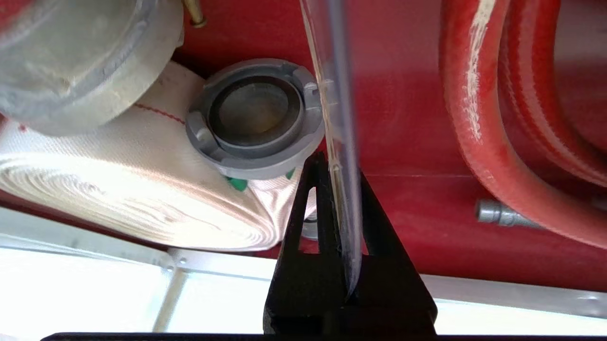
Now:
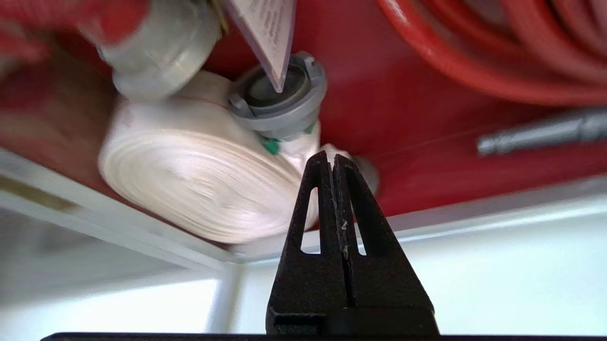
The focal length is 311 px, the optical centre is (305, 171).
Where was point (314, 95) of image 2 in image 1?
[305, 147]
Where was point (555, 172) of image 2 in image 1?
[548, 258]
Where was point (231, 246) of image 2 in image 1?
[174, 250]
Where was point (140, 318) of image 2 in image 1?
[61, 289]
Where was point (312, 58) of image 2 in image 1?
[314, 84]
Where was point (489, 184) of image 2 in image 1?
[475, 249]
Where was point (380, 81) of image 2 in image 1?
[393, 113]
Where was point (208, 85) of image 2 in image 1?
[164, 85]
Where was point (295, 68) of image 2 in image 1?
[289, 88]
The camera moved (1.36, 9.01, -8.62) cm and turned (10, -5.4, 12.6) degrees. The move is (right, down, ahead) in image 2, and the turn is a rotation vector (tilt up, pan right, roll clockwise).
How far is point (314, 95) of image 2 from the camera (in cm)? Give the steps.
Match in image 1: (305, 147)
Lens distortion: small
With the camera's turn undone = (305, 147) rotated by (-10, 5.4, -12.6) degrees = (335, 198)
Disparity in y = 198 - 95 = 103 px
Pixels from centre = 198 - 171 = 27 px
Depth = (focal length · move down - pixels from centre · move ahead) / disparity = (311 · 9.01 - 27 · (-8.62)) / 103 = (2802.11 - (-232.74)) / 103 = 3034.85 / 103 = 29.5 cm
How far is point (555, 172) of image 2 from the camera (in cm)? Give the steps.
Match in image 1: (548, 258)
Lens distortion: small
With the camera's turn undone = (548, 258) rotated by (-10, 5.4, -12.6) degrees = (637, 262)
Disparity in y = 262 - 172 = 90 px
Pixels from centre = 262 - 171 = 91 px
Depth = (focal length · move down - pixels from centre · move ahead) / disparity = (311 · 9.01 - 91 · (-8.62)) / 90 = (2802.11 - (-784.42)) / 90 = 3586.53 / 90 = 39.9 cm
